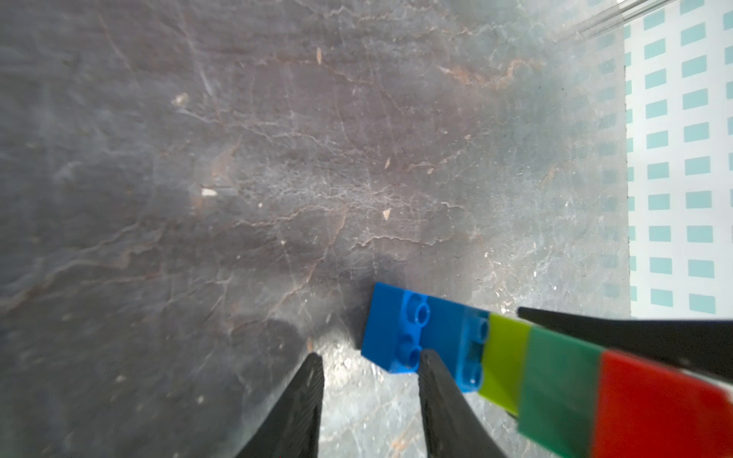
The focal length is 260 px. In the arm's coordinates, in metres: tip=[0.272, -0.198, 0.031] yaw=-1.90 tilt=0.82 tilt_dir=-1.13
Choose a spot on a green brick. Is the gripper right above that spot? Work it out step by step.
Green brick: pixel (563, 360)
Going straight down, the gripper lands at: (338, 349)
Error right in the picture: about 0.034 m
Error up in the picture: about 0.012 m, ignoring height (the point only appears below the landing spot because of the viewpoint)
Picture right, in the arm's axes = (cos(yaw), sin(yaw)) = (cos(-1.90), sin(-1.90)) = (-0.323, -0.946)
Picture up, in the arm's axes = (-sin(yaw), cos(yaw)) = (0.946, -0.323)
Move = error right * picture right + error up * picture up = 0.034 * (-0.323, -0.946) + 0.012 * (0.946, -0.323) = (0.000, -0.036) m
Target = tip + move = (0.272, -0.198) + (0.000, -0.036) = (0.272, -0.234) m
Length of the move = sqrt(0.000^2 + (-0.036)^2) = 0.036 m
Lined up (within 0.02 m)? 0.036 >= 0.02, so no
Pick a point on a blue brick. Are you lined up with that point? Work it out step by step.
Blue brick: pixel (398, 318)
Going straight down, the gripper lands at: (338, 349)
Error right in the picture: about 0.017 m
Error up in the picture: about 0.014 m
Picture right, in the arm's axes = (cos(yaw), sin(yaw)) = (cos(-1.90), sin(-1.90)) = (-0.323, -0.946)
Picture up, in the arm's axes = (-sin(yaw), cos(yaw)) = (0.946, -0.323)
Move = error right * picture right + error up * picture up = 0.017 * (-0.323, -0.946) + 0.014 * (0.946, -0.323) = (0.008, -0.021) m
Target = tip + move = (0.272, -0.198) + (0.008, -0.021) = (0.280, -0.219) m
Length of the move = sqrt(0.008^2 + (-0.021)^2) = 0.022 m
Lined up (within 0.02 m)? 0.022 >= 0.02, so no
